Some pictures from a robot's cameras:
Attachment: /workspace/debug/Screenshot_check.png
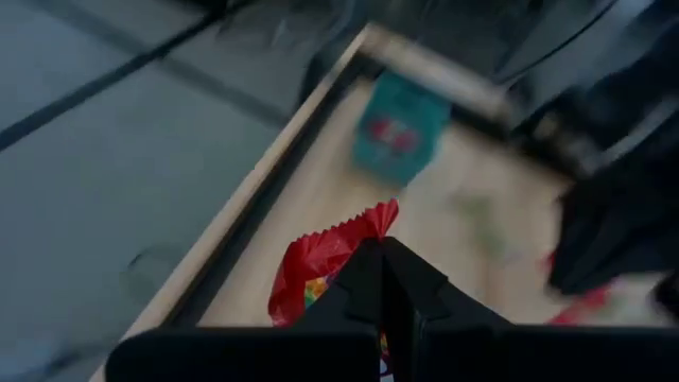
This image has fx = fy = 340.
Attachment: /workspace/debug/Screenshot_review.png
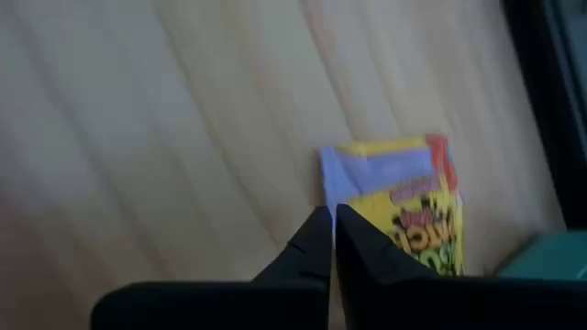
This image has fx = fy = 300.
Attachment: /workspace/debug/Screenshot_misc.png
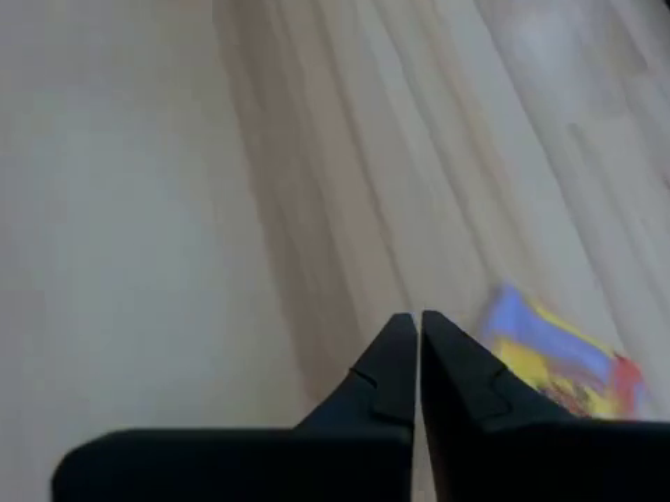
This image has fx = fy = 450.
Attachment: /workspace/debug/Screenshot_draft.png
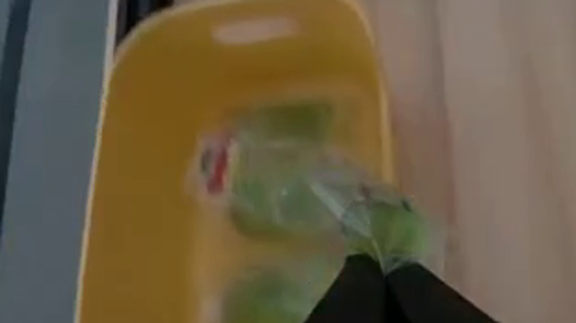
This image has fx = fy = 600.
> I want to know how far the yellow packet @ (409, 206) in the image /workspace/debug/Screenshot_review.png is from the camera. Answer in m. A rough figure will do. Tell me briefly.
Estimated at 0.14 m.
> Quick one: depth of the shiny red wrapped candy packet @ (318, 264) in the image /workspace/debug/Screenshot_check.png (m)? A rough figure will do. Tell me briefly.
0.11 m from the camera.
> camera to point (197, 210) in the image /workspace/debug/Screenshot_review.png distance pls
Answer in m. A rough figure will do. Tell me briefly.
0.11 m.
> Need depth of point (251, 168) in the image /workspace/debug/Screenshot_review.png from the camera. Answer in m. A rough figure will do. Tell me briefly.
0.12 m or so.
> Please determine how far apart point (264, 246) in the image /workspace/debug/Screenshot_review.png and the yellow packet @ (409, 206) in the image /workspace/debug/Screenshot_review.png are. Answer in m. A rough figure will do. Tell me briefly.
Around 0.07 m, point to point.
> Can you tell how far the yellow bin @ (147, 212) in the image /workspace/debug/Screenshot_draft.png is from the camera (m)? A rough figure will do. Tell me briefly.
The depth is 0.24 m.
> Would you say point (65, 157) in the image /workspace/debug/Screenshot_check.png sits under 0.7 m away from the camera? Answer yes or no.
no
